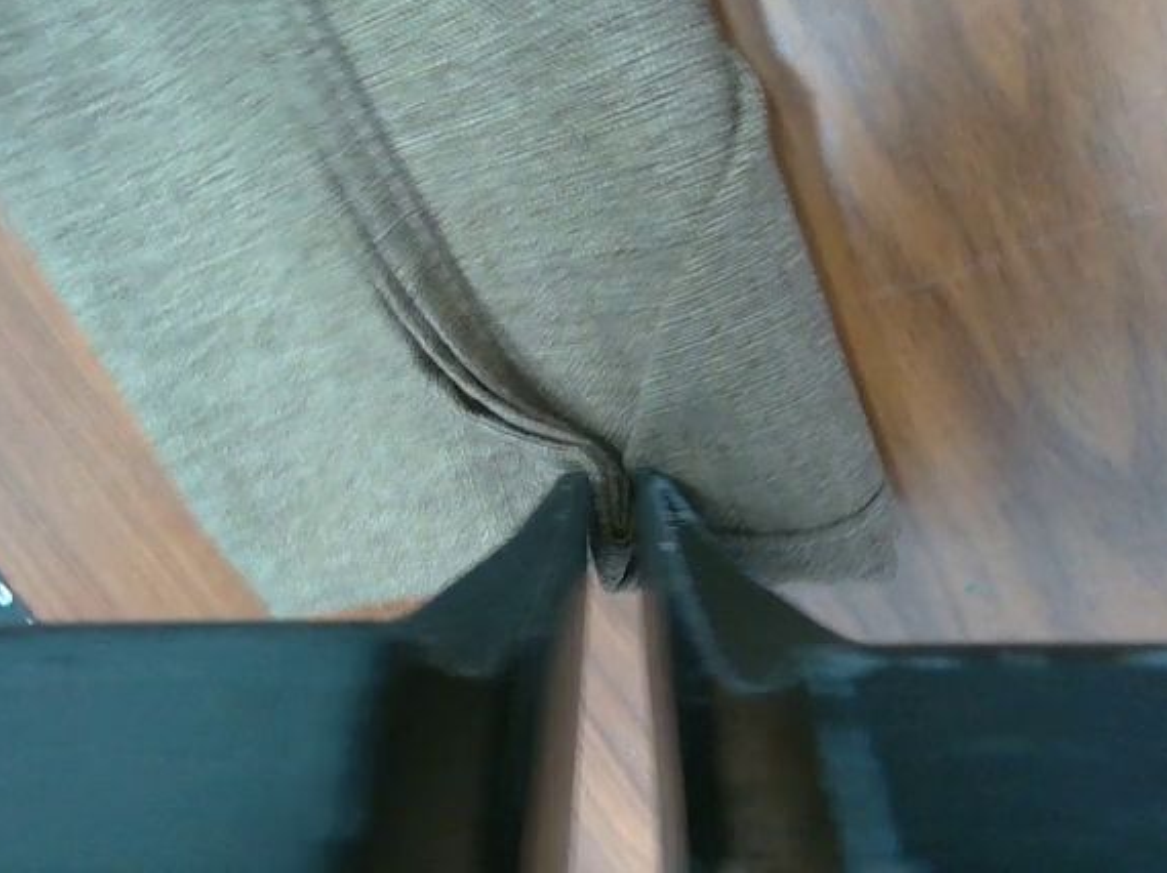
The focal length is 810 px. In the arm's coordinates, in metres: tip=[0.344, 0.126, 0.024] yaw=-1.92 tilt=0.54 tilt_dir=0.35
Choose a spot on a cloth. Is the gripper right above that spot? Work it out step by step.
Cloth: pixel (390, 181)
Going straight down, the gripper lands at: (611, 490)
Error right in the picture ≈ -0.045 m
Error up in the picture ≈ 0.053 m
Picture right, in the arm's axes = (cos(yaw), sin(yaw)) = (cos(-1.92), sin(-1.92)) = (-0.342, -0.940)
Picture up, in the arm's axes = (-sin(yaw), cos(yaw)) = (0.940, -0.342)
Move = error right × picture right + error up × picture up = -0.045 × (-0.342, -0.940) + 0.053 × (0.940, -0.342) = (0.065, 0.024) m
Goal = tip + move = (0.344, 0.126) + (0.065, 0.024) = (0.409, 0.150) m
Length of the move = √(0.065² + 0.024²) = 0.069 m
Lined up (within 0.02 m)? 0.069 ≥ 0.02, so no
